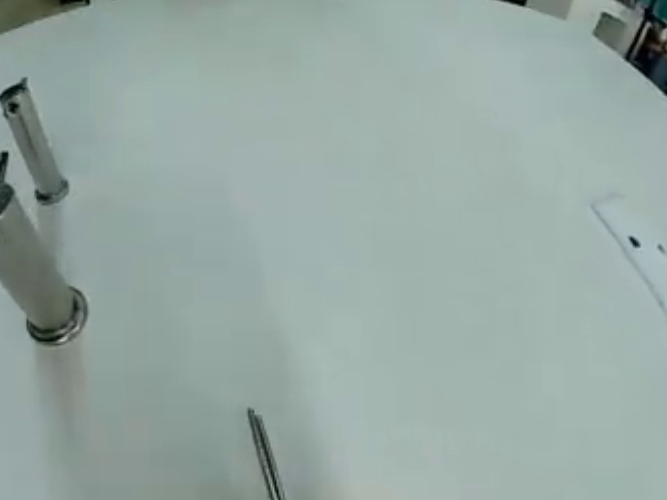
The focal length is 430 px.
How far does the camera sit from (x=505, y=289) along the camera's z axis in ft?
0.622

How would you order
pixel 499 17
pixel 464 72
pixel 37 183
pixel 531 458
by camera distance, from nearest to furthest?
pixel 531 458
pixel 37 183
pixel 464 72
pixel 499 17

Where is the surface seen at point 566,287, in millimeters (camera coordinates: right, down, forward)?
(121, 14, 200)

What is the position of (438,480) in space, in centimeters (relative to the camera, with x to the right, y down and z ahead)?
(3.9, 7.6, 12.9)

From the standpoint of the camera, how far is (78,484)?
10.5cm

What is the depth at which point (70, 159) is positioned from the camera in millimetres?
202

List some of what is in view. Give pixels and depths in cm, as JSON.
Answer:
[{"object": "loose cotter pin", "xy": [267, 464], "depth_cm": 12.3}]

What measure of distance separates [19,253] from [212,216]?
9.3cm

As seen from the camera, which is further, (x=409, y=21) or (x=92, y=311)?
(x=409, y=21)

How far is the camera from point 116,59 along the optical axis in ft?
0.935

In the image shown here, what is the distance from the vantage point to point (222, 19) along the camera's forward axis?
352 mm

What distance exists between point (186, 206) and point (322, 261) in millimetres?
67

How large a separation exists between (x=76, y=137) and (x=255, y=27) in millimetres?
199

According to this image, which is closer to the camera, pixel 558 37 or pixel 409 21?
pixel 409 21

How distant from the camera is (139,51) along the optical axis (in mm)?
296

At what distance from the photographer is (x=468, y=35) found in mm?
427

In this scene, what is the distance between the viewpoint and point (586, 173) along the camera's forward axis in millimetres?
282
